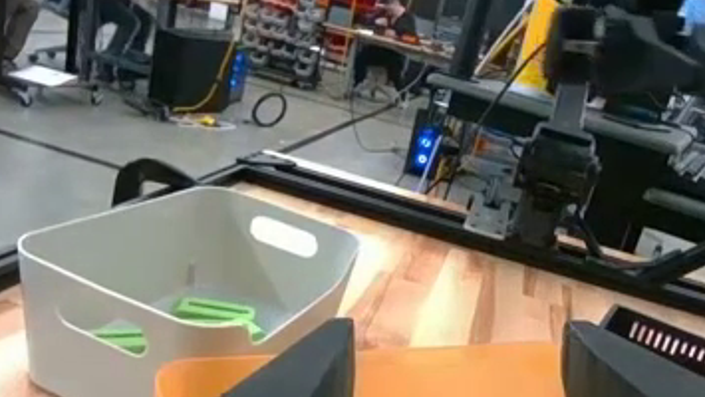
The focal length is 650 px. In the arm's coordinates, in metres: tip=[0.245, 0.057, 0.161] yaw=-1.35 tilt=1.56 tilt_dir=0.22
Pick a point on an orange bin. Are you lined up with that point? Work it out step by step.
Orange bin: at (437, 394)
Going straight down, the gripper lands: below the image
Error right in the image ≈ 0.053 m
Error up in the image ≈ 0.234 m
Image right, in the arm's axes = (cos(yaw), sin(yaw)) = (cos(-1.35), sin(-1.35)) = (0.219, -0.976)
Image up, in the arm's axes = (-sin(yaw), cos(yaw)) = (0.976, 0.219)
Move = error right × image right + error up × image up = 0.053 × (0.219, -0.976) + 0.234 × (0.976, 0.219) = (0.240, 0.000) m
Target = tip + move = (0.245, 0.057) + (0.240, 0.000) = (0.485, 0.057) m
Distance to move = √(0.240² + 0.000²) = 0.240 m
Lined up (within 0.02 m)? 0.240 ≥ 0.02, so no
